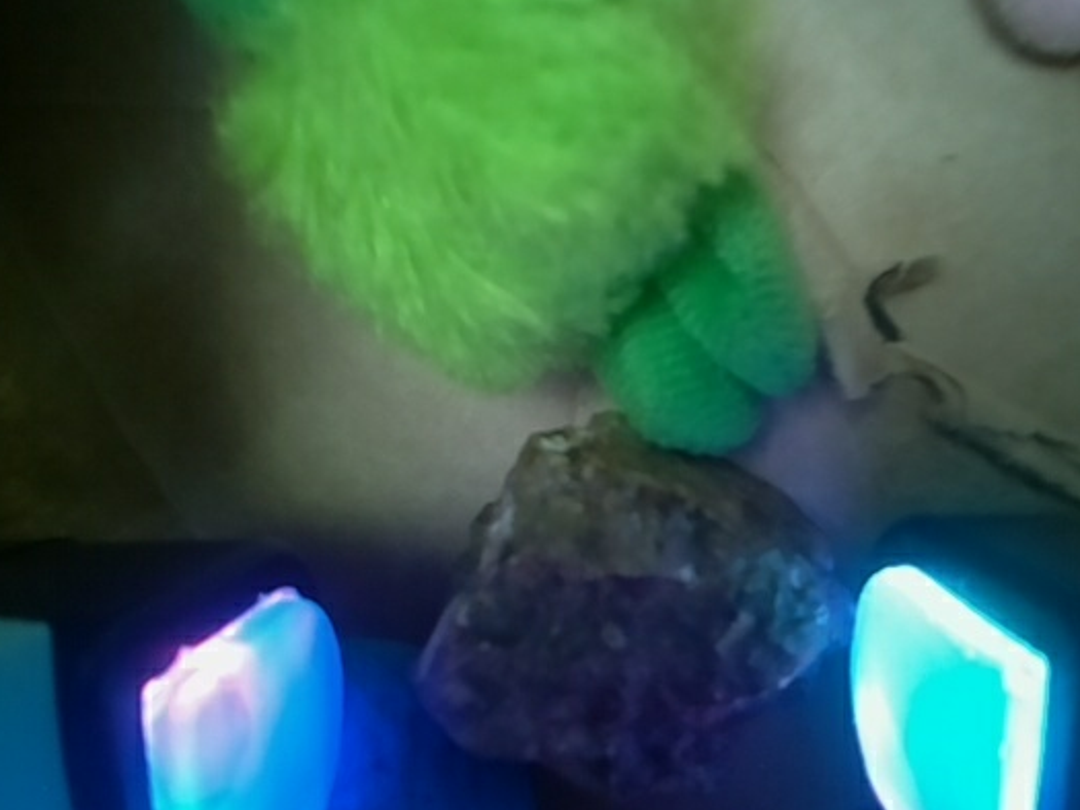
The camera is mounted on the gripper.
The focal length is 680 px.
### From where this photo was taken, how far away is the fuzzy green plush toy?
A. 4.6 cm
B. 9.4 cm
A.

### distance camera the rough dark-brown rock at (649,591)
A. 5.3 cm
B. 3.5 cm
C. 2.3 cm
A.

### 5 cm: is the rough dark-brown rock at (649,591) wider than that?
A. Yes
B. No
B.

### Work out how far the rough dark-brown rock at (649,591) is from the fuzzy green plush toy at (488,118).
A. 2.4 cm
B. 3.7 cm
B.

